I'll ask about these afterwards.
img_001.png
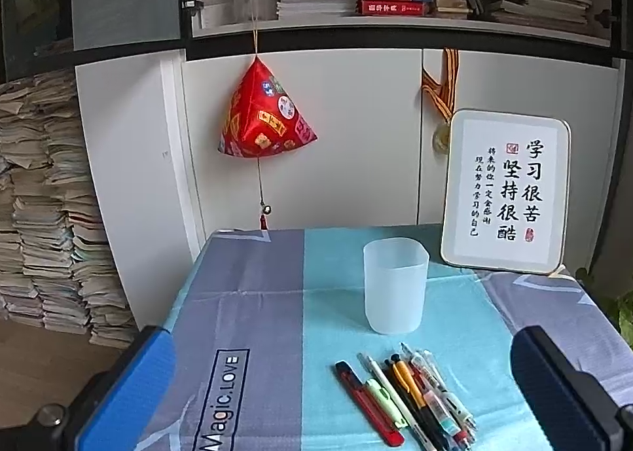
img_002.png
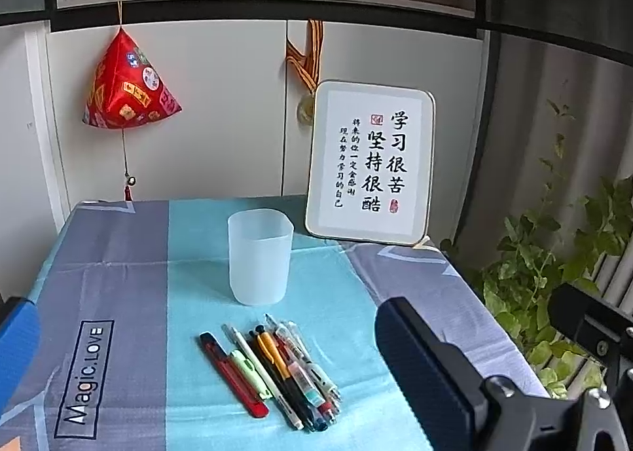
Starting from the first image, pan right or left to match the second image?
right
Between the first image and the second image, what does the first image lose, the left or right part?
right
